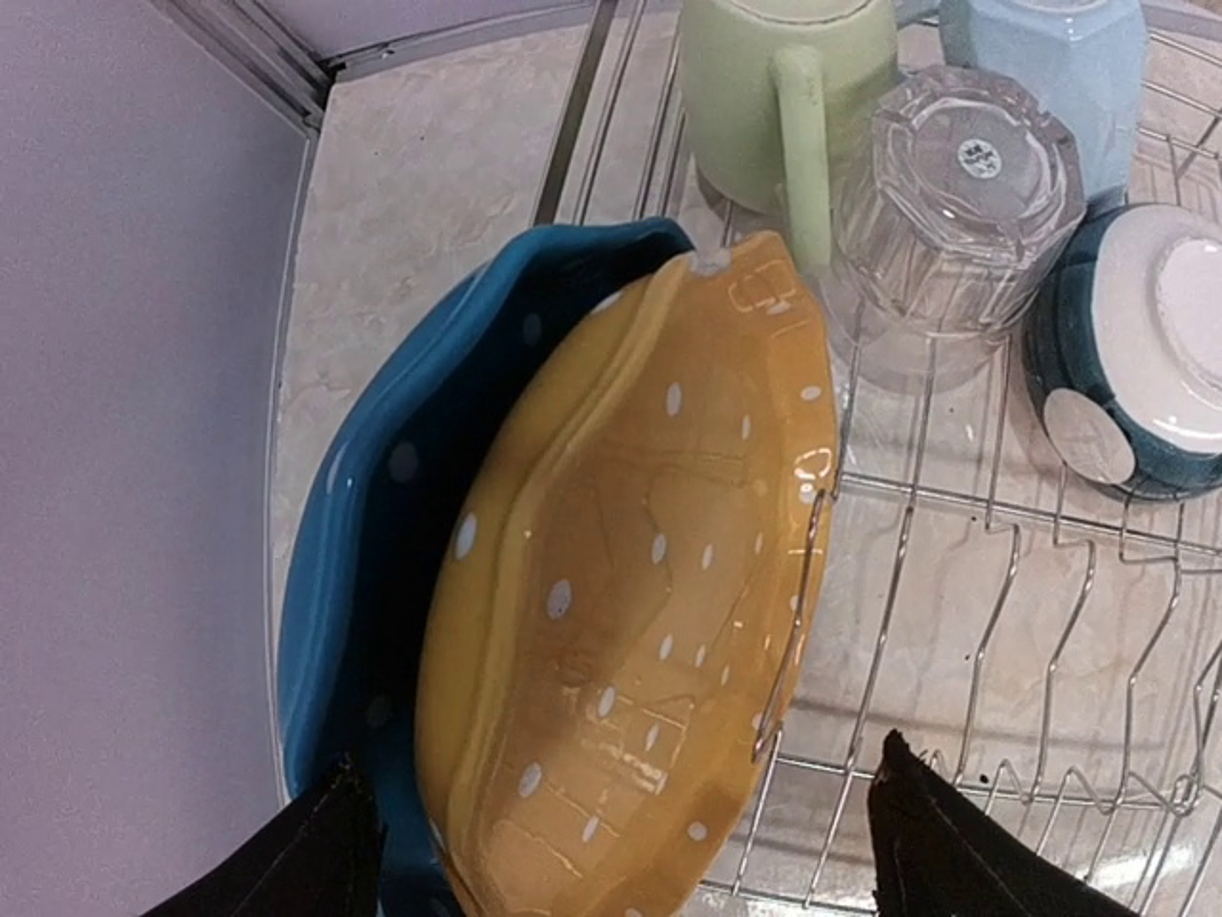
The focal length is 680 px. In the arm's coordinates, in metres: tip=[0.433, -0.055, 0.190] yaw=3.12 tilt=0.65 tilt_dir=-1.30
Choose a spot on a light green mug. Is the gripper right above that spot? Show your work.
Light green mug: at (783, 77)
Where the gripper would land: (713, 652)
Offset right in the image ≈ 0.040 m
Offset up in the image ≈ 0.167 m
Image right, in the arm's axes = (cos(yaw), sin(yaw)) = (cos(3.12), sin(3.12)) = (-1.000, 0.022)
Image up, in the arm's axes = (-sin(yaw), cos(yaw)) = (-0.022, -1.000)
Move = offset right × image right + offset up × image up = 0.040 × (-1.000, 0.022) + 0.167 × (-0.022, -1.000) = (-0.044, -0.166) m
New position = tip + move = (0.433, -0.055) + (-0.044, -0.166) = (0.389, -0.221) m
Length of the move = √((-0.044)² + (-0.166)²) = 0.172 m
Lined up (within 0.02 m)? 0.172 ≥ 0.02, so no
